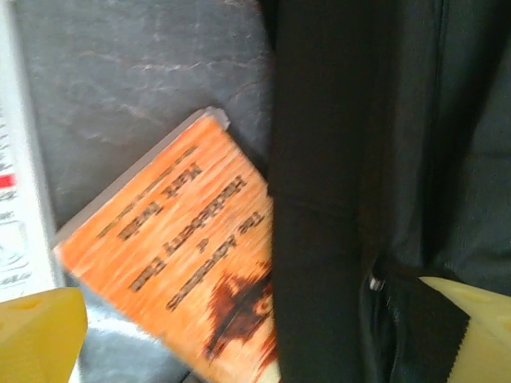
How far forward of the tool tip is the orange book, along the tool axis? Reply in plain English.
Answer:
The gripper's remaining advance to be level with the orange book is 87 millimeters.
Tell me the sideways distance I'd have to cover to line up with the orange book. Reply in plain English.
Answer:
The left-right offset of the orange book with respect to the end effector is 41 millimeters left.
